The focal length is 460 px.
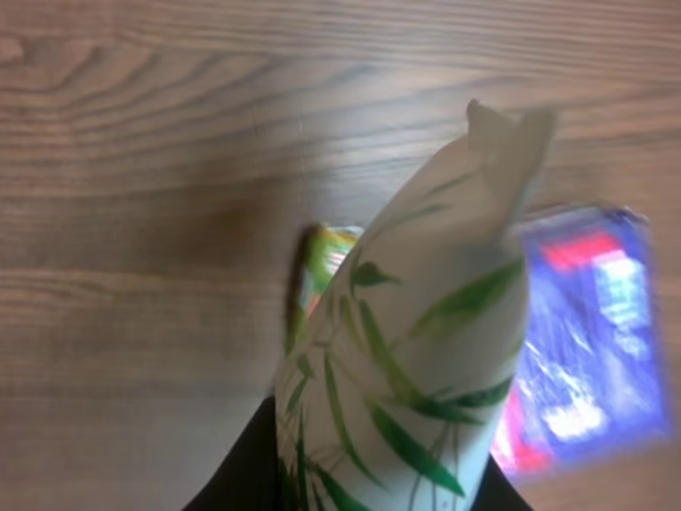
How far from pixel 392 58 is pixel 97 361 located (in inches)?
9.70

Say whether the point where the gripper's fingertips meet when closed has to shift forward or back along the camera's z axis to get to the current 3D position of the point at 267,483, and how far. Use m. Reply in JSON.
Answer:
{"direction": "back", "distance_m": 0.034}

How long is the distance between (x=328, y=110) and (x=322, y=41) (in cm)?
3.6

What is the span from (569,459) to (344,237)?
17.2 cm

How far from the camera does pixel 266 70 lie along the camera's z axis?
0.25 m

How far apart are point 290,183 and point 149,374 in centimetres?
14.3

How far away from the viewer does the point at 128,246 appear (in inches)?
10.40

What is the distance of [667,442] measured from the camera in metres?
0.32

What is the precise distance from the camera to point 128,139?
0.831ft

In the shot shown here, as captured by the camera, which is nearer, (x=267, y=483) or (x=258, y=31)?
(x=267, y=483)

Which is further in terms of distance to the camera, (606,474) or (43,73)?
(606,474)

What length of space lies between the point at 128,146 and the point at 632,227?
0.27 meters

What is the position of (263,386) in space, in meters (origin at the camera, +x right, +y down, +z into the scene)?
(-0.048, 0.082, 0.287)

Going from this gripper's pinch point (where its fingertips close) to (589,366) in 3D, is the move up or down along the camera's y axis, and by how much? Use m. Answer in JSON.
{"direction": "down", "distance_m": 0.024}

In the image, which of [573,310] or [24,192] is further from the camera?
[24,192]

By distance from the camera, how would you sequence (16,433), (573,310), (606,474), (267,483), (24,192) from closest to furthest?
(267,483) → (573,310) → (24,192) → (16,433) → (606,474)

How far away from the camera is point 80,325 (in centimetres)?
27.0

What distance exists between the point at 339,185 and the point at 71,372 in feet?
0.64

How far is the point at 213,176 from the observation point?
261mm

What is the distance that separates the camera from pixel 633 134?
0.28m

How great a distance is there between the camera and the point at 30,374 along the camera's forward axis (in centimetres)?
27.3

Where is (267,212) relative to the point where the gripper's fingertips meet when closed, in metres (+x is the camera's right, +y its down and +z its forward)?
(-0.042, -0.059, 0.172)

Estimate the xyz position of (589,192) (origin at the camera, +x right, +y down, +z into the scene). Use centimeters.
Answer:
(15.4, -3.9, 28.2)

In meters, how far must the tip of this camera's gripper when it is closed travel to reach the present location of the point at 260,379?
0.20

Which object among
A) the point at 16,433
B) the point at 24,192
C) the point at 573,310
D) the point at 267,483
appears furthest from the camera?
the point at 16,433

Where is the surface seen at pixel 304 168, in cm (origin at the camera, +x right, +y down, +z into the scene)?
(-2.1, -5.0, 26.4)

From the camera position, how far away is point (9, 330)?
0.27m
